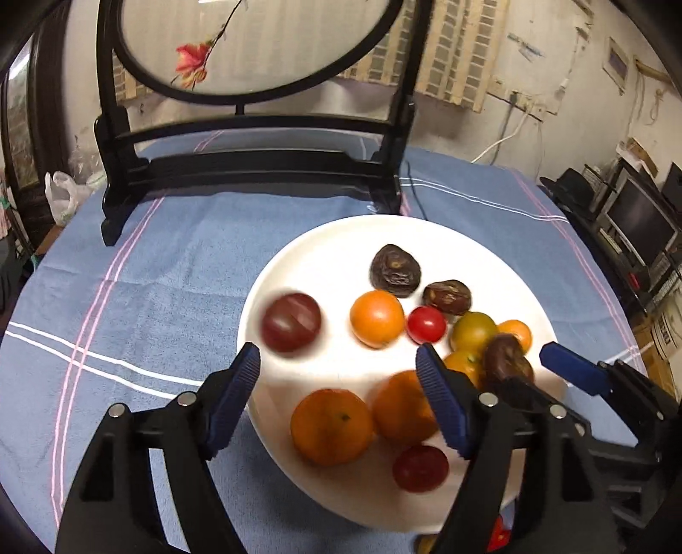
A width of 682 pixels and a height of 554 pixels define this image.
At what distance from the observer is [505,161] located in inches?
35.30

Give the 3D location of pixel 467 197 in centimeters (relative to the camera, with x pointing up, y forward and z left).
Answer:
(13.8, 37.7, -21.5)

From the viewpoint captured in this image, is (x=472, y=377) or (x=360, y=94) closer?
(x=472, y=377)

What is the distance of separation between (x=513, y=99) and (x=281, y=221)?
1113 millimetres

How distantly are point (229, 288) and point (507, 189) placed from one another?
1.763 ft

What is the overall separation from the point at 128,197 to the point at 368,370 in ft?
1.13

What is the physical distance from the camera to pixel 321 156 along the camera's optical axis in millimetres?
269

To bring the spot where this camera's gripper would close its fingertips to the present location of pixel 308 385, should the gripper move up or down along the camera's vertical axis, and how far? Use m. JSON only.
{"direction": "down", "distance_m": 0.032}

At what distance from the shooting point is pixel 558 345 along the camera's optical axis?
0.12 m

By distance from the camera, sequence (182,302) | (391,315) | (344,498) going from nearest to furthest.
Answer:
(344,498)
(391,315)
(182,302)

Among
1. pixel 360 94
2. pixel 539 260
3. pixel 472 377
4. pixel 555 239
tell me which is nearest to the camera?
pixel 472 377

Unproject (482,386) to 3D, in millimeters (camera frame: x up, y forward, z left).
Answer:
(-62, 127, -85)

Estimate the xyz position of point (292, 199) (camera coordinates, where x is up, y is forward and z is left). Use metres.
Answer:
(0.099, 0.303, 0.054)

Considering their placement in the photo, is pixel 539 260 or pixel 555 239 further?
pixel 555 239

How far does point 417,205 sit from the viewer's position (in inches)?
13.42

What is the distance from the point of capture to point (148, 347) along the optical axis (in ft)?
0.52

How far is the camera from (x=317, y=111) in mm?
796

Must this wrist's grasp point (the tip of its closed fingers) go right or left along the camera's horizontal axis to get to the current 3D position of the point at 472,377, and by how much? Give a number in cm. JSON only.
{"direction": "right", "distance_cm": 8.0}

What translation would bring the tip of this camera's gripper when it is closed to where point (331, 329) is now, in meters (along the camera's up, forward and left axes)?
(-0.001, 0.060, 0.004)

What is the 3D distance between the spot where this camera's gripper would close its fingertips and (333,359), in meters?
0.05

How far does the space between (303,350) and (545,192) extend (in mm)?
1380

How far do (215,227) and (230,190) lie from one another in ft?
0.24

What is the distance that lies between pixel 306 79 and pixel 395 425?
291 mm

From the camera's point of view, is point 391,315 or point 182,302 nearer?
point 391,315

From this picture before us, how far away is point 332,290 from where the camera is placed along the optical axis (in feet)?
0.69

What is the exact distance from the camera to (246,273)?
8.73 inches

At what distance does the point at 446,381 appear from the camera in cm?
8.4
